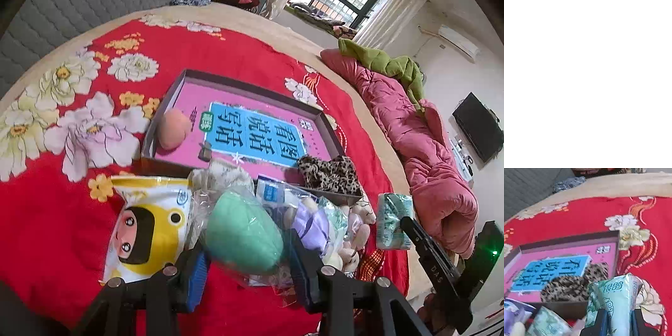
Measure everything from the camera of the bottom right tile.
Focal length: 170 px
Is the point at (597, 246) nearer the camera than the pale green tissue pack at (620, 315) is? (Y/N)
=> N
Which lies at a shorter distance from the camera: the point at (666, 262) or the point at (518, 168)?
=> The point at (666, 262)
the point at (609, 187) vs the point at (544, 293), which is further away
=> The point at (609, 187)
